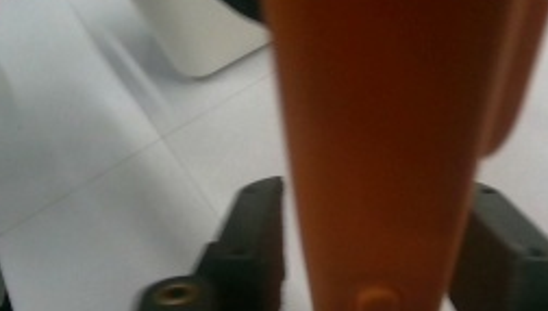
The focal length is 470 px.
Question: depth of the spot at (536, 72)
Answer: Approximately 257 mm.

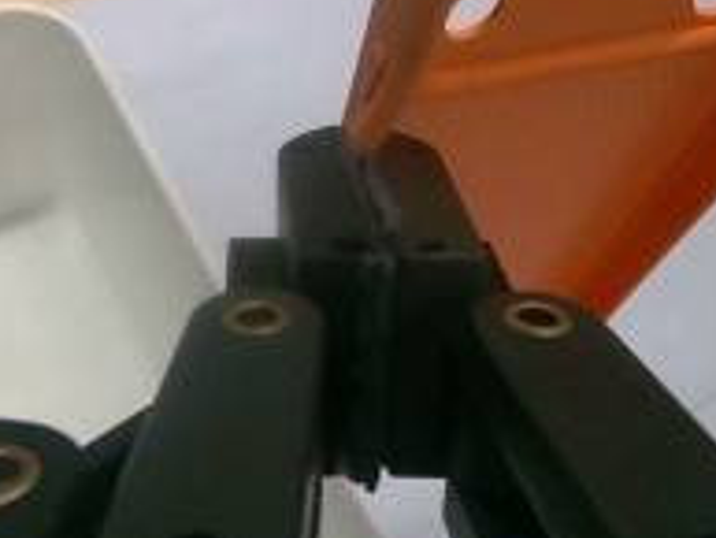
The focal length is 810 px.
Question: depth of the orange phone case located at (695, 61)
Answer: Approximately 139 mm.

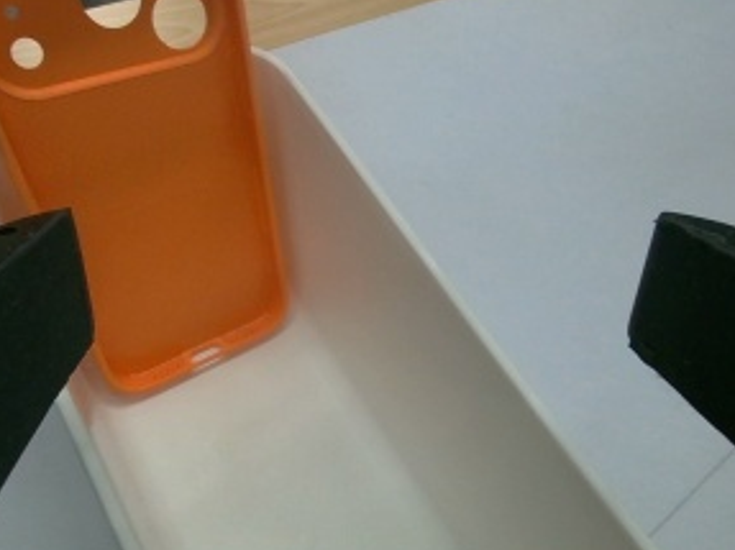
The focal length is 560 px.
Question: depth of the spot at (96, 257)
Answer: Approximately 171 mm.

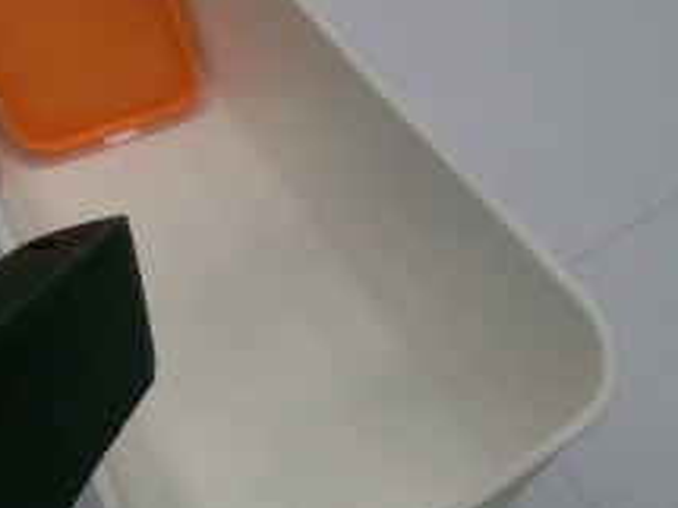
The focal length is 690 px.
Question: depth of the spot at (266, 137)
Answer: Approximately 276 mm.

